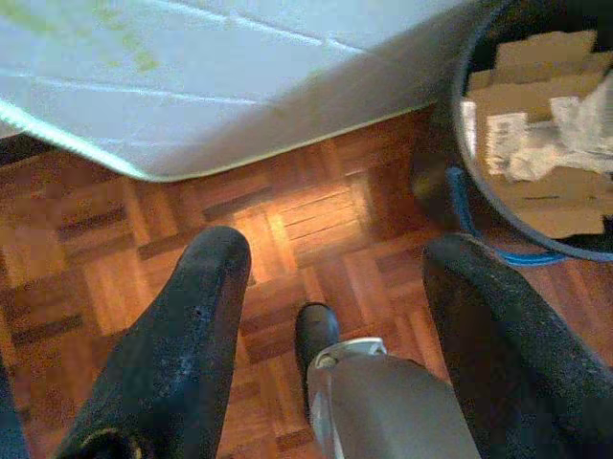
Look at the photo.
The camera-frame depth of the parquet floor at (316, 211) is 0.643 m.
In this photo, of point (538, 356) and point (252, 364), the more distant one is point (252, 364).
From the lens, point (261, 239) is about 0.646 m away.
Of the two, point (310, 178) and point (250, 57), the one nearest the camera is point (250, 57).
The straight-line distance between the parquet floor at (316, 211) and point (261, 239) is 0.104 m.
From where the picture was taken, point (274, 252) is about 0.644 m away.
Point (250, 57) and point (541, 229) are 0.358 m apart.
